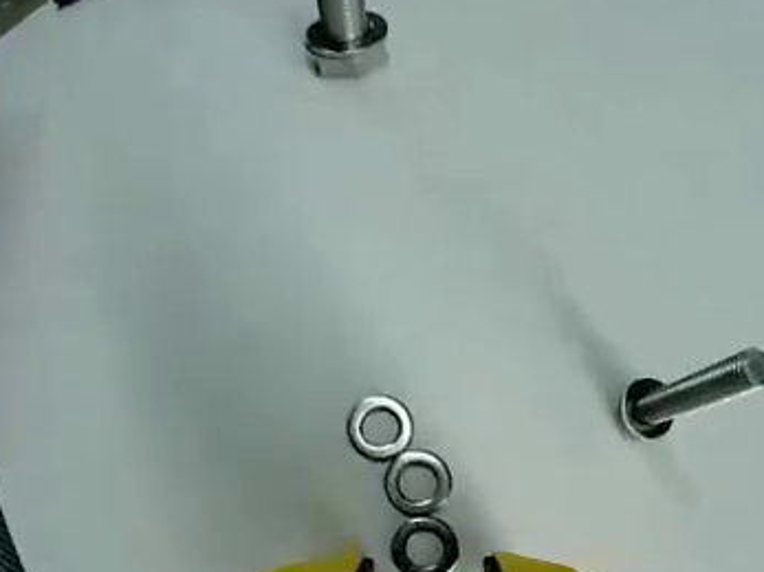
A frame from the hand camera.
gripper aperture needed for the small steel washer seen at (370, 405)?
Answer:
0.019 meters
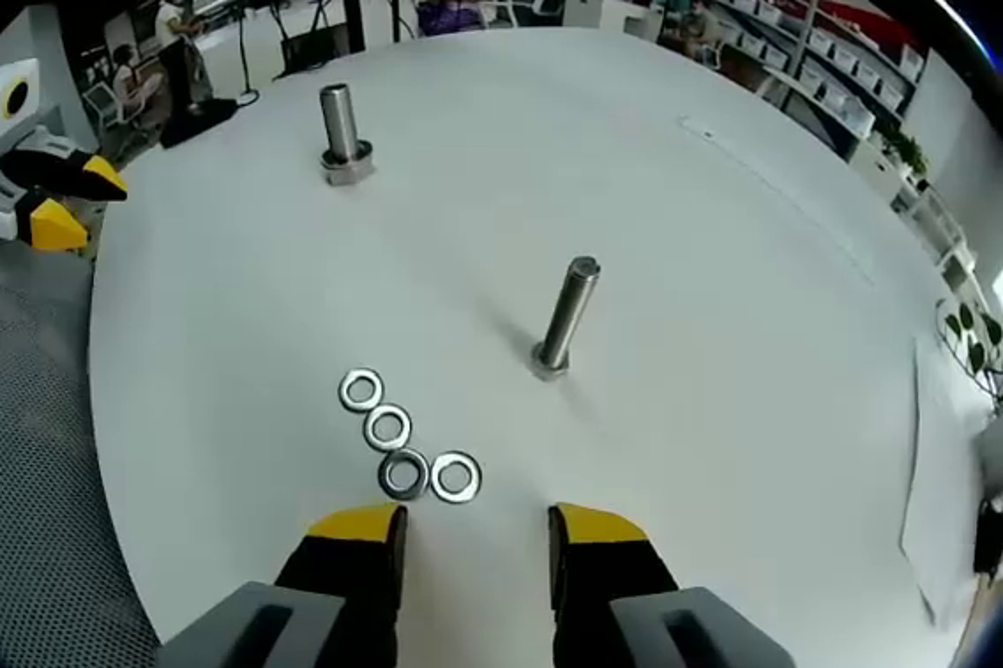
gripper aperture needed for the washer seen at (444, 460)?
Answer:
0.018 meters
